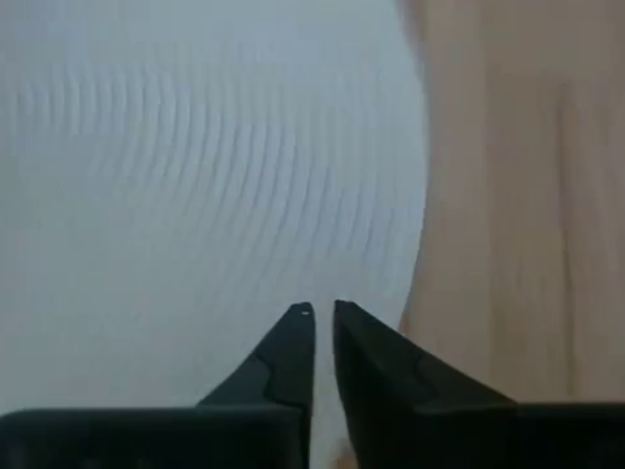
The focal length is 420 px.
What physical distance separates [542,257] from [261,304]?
0.299 ft

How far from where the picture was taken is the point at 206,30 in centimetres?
15.6

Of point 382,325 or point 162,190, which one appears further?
point 162,190

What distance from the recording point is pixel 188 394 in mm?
122

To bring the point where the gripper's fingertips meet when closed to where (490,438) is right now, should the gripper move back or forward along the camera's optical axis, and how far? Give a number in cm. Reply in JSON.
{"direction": "back", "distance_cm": 7.1}

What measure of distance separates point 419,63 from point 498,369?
10.7 centimetres

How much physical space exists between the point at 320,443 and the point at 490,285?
0.233 feet

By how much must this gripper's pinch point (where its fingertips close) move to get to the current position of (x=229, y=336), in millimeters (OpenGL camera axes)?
(-27, -11, -17)

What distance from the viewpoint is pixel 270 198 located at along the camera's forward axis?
140mm

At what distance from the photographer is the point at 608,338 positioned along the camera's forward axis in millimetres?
135

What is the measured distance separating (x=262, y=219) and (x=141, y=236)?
0.04 m

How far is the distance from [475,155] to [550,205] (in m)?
0.03

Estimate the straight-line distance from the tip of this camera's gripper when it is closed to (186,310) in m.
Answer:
0.04

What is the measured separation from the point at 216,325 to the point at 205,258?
2.1 centimetres

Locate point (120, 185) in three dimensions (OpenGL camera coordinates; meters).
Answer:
(-0.065, 0.017, -0.137)

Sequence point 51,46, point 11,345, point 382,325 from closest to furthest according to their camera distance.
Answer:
point 382,325, point 11,345, point 51,46

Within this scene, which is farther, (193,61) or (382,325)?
(193,61)

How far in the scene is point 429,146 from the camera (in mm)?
148

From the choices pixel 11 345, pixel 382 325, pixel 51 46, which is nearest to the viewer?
pixel 382 325

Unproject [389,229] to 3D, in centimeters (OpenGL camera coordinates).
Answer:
(2.5, 0.1, -14.0)

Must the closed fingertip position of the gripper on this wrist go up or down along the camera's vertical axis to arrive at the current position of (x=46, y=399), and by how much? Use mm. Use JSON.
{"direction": "down", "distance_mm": 29}

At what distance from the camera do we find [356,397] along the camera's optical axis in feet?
0.26

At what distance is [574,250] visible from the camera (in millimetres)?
141

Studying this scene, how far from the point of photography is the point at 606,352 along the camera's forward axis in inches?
5.26

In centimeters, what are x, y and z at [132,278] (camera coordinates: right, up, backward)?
(-5.8, -1.4, -13.0)

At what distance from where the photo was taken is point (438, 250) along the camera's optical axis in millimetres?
139
